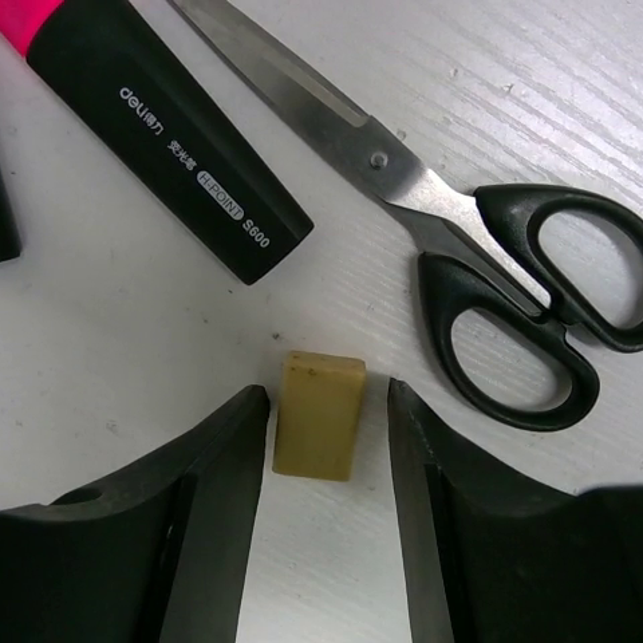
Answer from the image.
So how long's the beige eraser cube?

Around 1.3in.

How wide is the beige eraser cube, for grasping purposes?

Around 0.8in.

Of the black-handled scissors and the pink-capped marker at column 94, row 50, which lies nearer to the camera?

The pink-capped marker.

